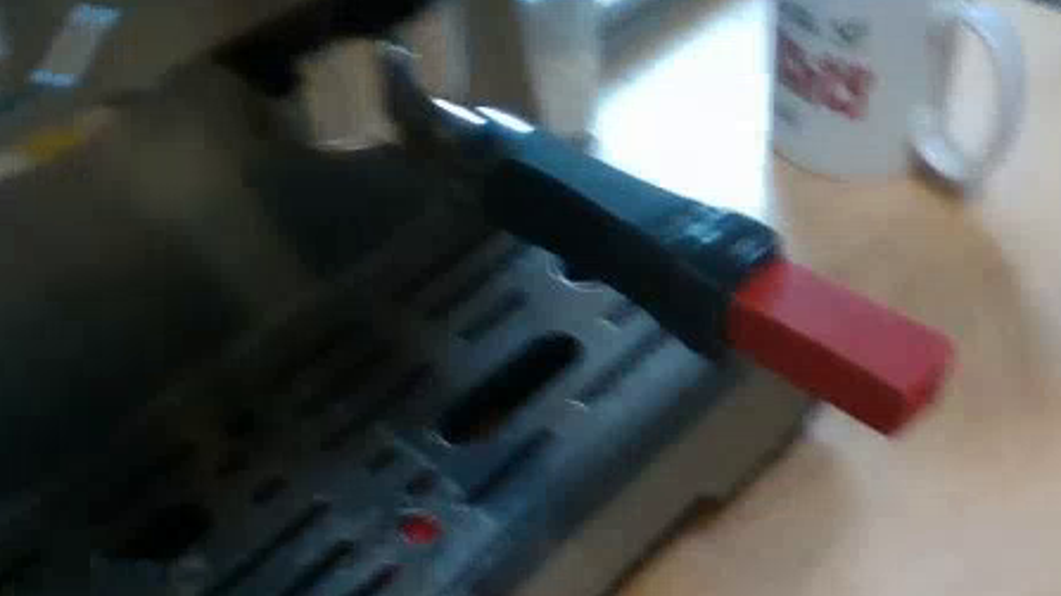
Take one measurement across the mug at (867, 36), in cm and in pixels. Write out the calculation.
Physical size: about 9.5 cm
Opposite edges: (774, 36), (1017, 36)
Size in pixels = 1017 - 774 = 243 px
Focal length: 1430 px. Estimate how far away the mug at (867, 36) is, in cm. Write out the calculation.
Depth = focal length * physical size / size in pixels = 1430 * 9.5 / 243 = 55.9 cm
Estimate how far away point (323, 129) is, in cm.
34.6
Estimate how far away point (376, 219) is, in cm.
46.7
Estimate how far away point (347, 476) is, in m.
0.40
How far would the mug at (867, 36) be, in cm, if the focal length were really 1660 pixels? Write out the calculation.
Depth = focal length * physical size / size in pixels = 1660 * 9.5 / 243 = 64.9 cm
